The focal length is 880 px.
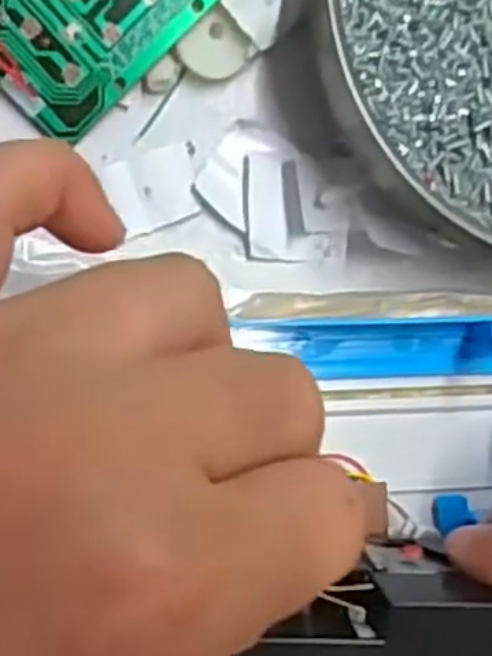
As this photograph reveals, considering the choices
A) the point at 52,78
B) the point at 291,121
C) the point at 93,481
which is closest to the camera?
the point at 93,481

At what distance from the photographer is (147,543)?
0.106 metres

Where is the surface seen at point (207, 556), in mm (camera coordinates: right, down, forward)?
(-5, 29, 110)

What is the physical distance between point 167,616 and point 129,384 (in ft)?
0.111

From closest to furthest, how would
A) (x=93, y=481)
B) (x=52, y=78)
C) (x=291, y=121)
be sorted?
(x=93, y=481)
(x=52, y=78)
(x=291, y=121)

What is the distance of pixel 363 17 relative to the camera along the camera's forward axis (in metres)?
0.249

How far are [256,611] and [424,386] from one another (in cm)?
12.5

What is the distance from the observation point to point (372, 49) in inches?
9.83

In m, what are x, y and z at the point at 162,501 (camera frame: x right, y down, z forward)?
(-0.011, 0.022, 0.109)

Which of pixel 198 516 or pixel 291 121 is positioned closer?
pixel 198 516

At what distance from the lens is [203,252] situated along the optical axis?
0.247 metres

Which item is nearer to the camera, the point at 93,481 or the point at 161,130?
the point at 93,481

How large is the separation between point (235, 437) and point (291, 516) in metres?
0.014

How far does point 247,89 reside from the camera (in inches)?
10.00

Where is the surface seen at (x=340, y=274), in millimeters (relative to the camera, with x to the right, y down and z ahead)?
(26, -15, 259)

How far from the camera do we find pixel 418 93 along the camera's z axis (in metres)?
0.253

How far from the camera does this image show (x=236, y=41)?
24.7 centimetres

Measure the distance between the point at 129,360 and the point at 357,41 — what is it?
152 millimetres

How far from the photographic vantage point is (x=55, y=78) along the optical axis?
0.235m

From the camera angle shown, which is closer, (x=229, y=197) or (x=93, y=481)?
(x=93, y=481)

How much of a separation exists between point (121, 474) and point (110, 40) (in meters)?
0.158

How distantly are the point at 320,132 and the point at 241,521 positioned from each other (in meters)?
0.165

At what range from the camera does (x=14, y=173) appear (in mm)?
147
